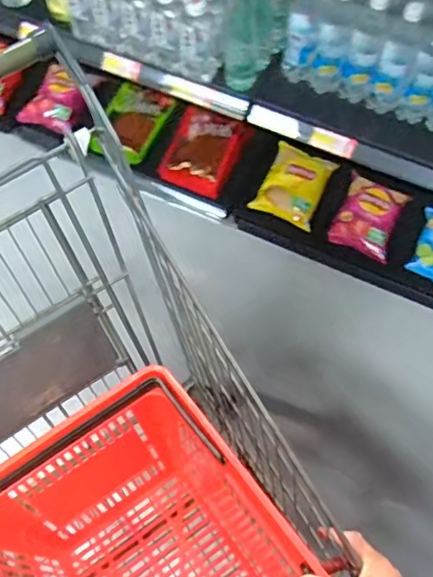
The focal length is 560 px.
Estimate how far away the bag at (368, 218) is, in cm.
137.1
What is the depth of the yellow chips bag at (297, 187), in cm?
141.6
